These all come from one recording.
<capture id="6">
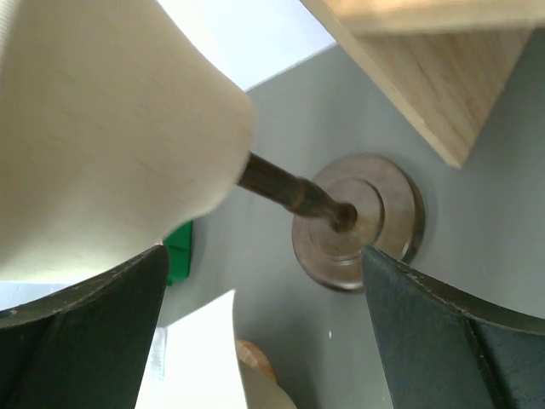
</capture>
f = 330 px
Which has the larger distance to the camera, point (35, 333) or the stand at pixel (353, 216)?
the stand at pixel (353, 216)
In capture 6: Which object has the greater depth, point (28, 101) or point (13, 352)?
point (28, 101)
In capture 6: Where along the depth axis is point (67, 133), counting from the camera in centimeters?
approximately 12.1 cm
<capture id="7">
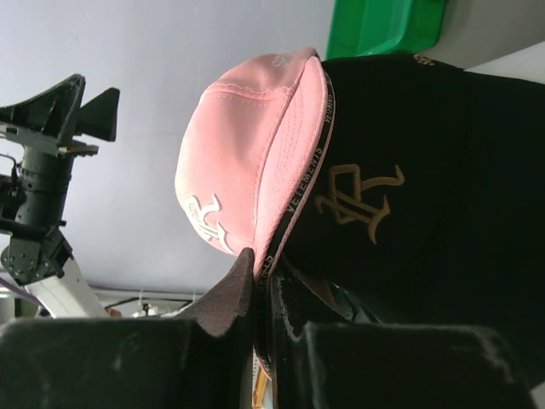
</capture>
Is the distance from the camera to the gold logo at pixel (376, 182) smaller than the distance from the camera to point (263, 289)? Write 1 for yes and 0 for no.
0
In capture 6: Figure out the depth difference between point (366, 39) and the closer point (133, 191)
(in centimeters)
approximately 3.2 cm
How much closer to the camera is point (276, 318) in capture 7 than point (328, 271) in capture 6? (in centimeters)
28.4 cm
